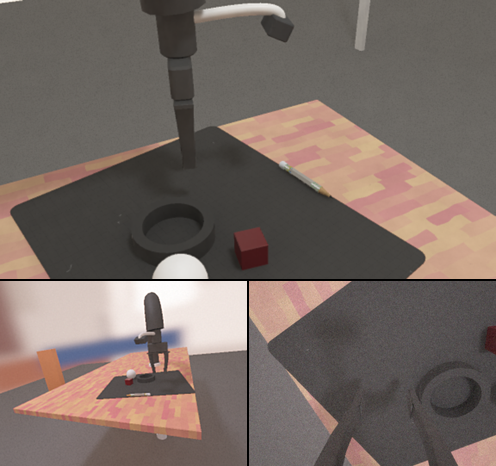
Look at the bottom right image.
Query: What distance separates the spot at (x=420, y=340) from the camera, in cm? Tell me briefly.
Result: The spot at (x=420, y=340) sits 21.6 cm from the camera.
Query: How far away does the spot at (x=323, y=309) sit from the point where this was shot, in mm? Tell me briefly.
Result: In camera coordinates, the spot at (x=323, y=309) has a depth of 208 mm.
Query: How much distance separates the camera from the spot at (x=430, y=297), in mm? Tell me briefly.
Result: From the lens, the spot at (x=430, y=297) is about 189 mm away.
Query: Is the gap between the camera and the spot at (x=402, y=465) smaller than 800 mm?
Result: Yes
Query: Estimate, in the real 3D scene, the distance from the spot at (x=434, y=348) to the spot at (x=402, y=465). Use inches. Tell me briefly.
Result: The distance from the spot at (x=434, y=348) to the spot at (x=402, y=465) is 10.6 in.
